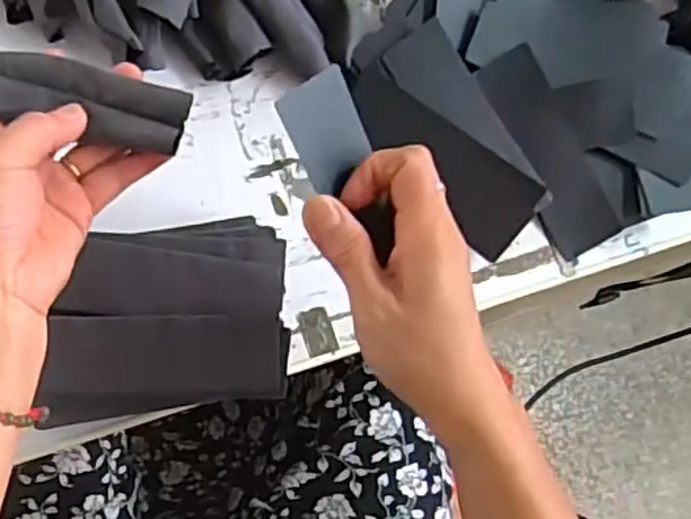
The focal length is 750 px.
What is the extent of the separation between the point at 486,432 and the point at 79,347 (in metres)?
0.226

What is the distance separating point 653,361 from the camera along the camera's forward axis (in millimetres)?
1444

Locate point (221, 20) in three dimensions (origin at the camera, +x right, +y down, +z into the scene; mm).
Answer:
(-86, -157, 526)

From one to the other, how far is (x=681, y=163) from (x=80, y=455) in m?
0.475

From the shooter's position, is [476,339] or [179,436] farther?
[179,436]

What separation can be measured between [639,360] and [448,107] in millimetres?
1036

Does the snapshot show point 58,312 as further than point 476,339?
Yes

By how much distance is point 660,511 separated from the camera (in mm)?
1376

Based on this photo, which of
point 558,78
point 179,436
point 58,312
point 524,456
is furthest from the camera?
point 179,436

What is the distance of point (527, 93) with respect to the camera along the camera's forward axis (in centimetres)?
55.8

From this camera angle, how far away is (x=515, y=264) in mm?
562

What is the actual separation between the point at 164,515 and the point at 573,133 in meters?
0.481

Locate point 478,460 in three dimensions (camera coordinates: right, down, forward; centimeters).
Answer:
(6.2, 9.6, 35.6)

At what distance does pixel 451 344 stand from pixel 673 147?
30.6 cm

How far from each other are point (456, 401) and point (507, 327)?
106.1 centimetres

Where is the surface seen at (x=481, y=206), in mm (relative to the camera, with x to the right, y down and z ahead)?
(91, -33, 548)

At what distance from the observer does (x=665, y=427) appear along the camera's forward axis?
4.707 feet

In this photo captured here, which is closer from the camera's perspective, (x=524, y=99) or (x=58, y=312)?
(x=58, y=312)

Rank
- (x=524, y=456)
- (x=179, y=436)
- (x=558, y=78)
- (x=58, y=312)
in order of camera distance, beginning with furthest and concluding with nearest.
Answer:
(x=179, y=436) > (x=558, y=78) > (x=58, y=312) > (x=524, y=456)

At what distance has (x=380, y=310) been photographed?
0.349 m

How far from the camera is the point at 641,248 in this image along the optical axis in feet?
1.941

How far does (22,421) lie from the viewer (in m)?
0.330

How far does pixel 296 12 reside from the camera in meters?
0.534
